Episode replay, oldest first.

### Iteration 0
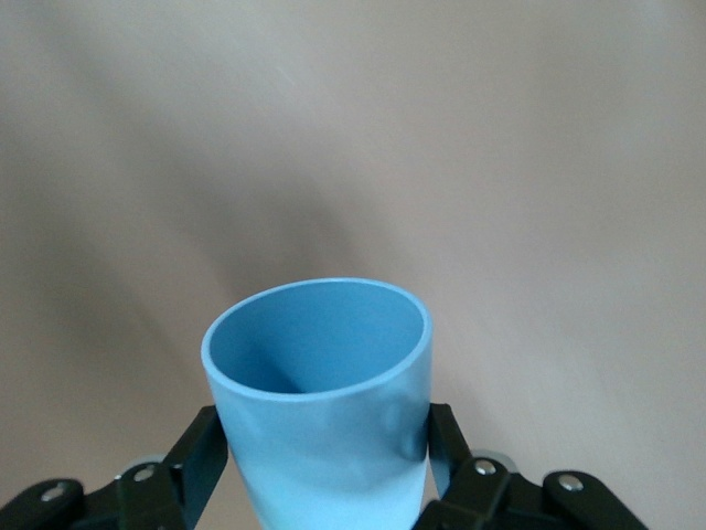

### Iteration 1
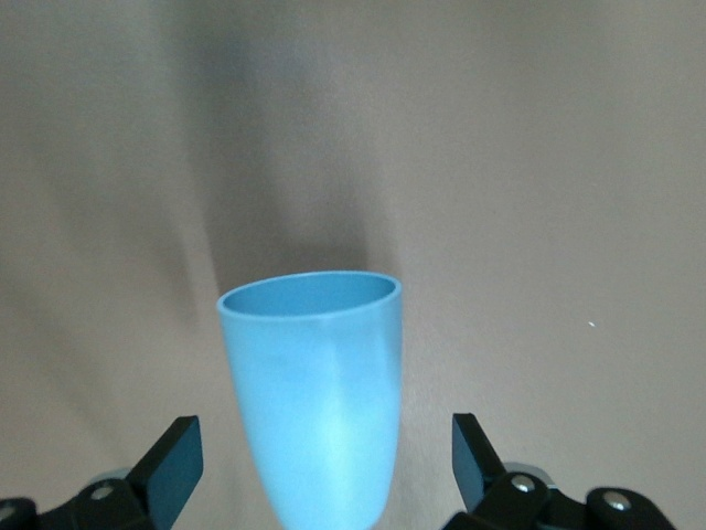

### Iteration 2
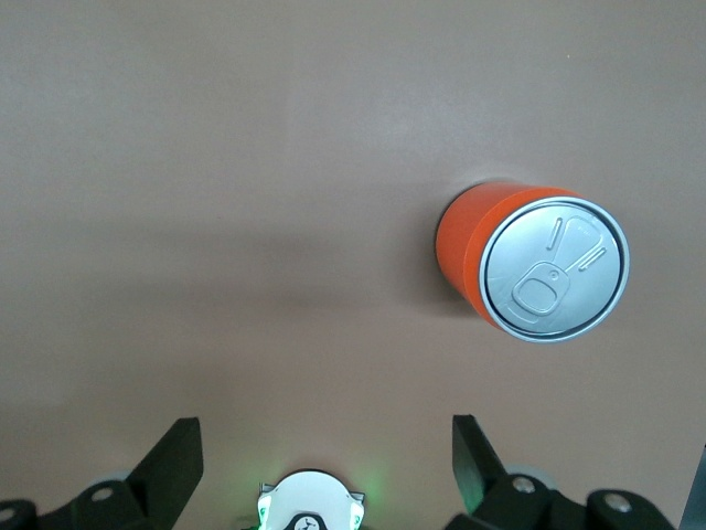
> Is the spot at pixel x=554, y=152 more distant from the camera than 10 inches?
yes
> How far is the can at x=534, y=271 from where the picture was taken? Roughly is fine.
around 18 inches
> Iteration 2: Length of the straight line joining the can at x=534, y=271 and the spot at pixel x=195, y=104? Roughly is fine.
around 20 inches
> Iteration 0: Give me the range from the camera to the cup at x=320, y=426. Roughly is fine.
around 4 inches
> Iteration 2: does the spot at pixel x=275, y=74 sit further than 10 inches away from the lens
yes
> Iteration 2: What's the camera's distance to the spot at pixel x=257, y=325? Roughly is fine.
around 27 inches
